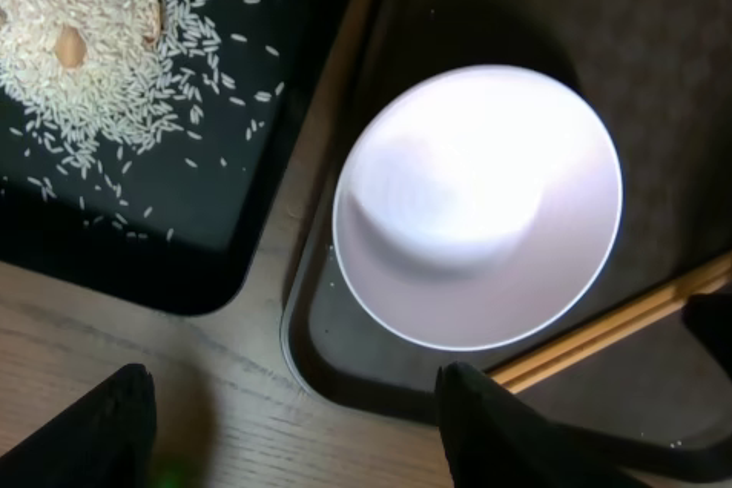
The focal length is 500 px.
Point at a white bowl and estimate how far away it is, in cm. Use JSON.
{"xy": [478, 204], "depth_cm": 24.2}
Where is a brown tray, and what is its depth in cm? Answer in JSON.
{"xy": [637, 17], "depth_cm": 22.9}
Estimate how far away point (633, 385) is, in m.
0.283
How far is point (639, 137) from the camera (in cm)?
24.4
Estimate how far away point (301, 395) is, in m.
0.278
